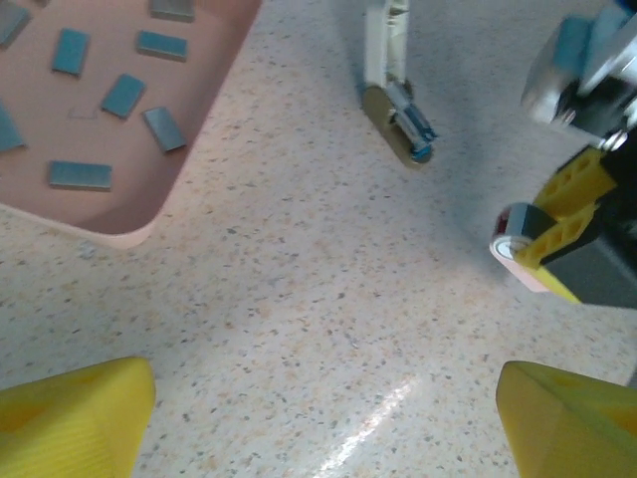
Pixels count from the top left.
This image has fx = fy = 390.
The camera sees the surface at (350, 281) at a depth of 23.7 cm.
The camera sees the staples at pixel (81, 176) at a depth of 19.2 cm.
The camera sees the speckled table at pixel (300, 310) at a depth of 22.0 cm.
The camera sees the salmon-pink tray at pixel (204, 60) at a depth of 23.9 cm.
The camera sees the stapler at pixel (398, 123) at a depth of 27.1 cm.
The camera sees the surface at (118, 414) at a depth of 7.9 cm.
